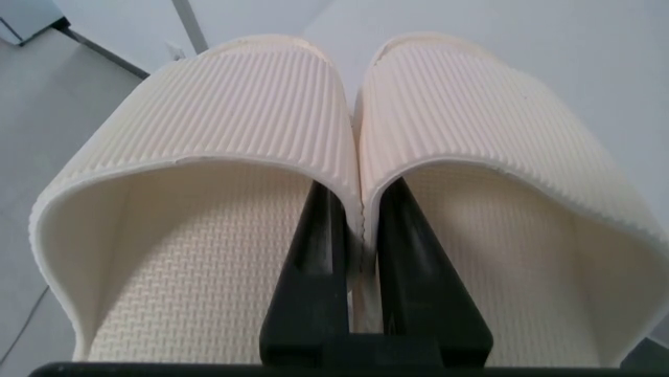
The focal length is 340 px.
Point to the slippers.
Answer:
(251, 115)

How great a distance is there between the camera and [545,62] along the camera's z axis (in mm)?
355
